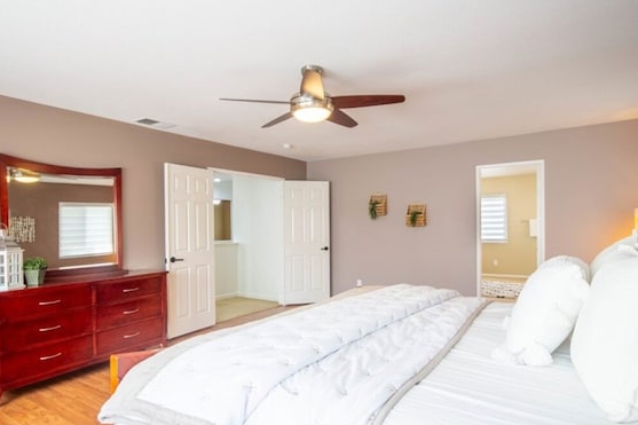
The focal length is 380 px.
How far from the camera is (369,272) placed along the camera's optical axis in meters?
6.04

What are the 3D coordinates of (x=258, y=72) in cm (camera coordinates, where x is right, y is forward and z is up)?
(-45, 279, 103)

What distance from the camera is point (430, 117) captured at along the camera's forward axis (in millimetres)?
4073

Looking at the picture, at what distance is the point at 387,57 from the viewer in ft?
8.58

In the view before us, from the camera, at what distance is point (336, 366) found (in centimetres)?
147

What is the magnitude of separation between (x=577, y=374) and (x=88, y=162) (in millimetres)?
4123

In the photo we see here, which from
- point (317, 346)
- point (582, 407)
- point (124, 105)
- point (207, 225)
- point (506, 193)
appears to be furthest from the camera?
point (506, 193)

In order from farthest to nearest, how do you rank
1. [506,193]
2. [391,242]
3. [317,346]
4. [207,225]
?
1. [506,193]
2. [391,242]
3. [207,225]
4. [317,346]

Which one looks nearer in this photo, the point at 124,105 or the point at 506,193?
the point at 124,105

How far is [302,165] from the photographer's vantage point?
21.5ft

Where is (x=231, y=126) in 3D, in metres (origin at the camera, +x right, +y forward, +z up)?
(-0.99, 4.24, 0.96)

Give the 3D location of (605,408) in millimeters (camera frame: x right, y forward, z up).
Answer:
(821, 1104, -564)

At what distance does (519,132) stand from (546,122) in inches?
18.0

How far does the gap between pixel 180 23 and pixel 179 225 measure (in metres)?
2.68

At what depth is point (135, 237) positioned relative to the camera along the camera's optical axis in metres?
4.05

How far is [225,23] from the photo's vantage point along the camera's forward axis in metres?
2.13

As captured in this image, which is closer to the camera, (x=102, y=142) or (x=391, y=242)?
(x=102, y=142)

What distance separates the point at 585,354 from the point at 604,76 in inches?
108

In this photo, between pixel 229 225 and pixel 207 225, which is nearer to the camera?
pixel 207 225

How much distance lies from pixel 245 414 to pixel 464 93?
3115 mm

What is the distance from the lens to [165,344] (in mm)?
3834

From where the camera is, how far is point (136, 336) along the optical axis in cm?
354

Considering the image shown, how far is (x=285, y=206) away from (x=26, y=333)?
12.3 ft
